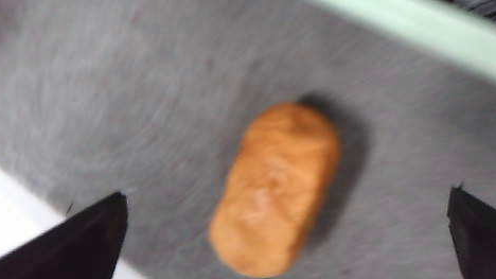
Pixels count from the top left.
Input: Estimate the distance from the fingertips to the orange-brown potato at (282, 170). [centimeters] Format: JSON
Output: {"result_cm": 12.0}
